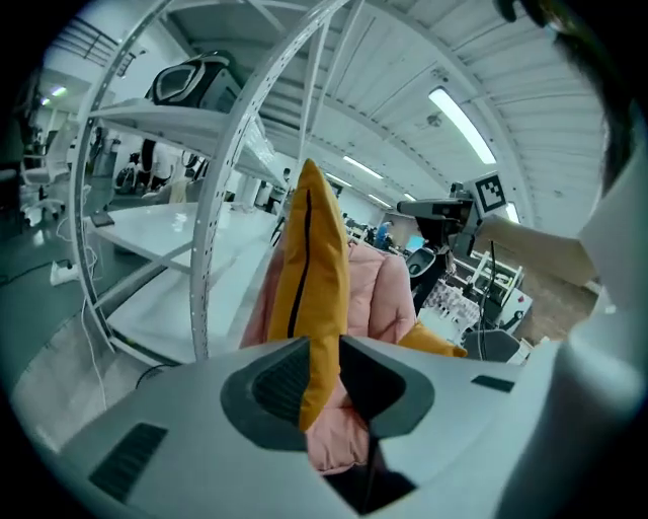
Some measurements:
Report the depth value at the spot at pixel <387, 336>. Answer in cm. 58.7cm
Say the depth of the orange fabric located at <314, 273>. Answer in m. 0.245m
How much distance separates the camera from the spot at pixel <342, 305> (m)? 0.247m
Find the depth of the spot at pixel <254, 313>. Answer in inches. 13.0in
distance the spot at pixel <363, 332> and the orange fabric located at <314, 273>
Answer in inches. 20.7in
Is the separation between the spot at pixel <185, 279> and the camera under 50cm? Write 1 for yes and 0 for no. 0
